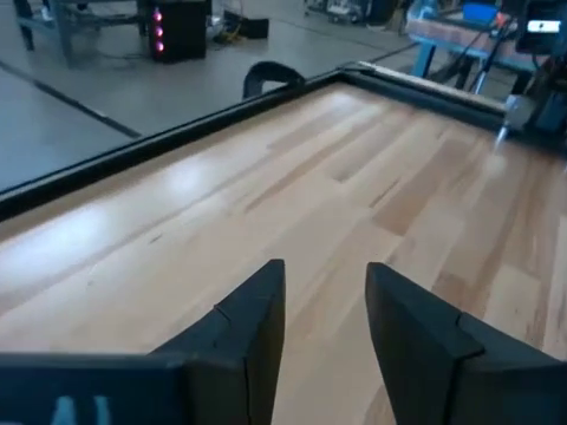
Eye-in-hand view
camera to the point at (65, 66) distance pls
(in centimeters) 306.9
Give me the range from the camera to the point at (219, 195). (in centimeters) 39.4
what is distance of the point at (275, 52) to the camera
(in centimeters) 400.0
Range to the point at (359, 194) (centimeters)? 42.3
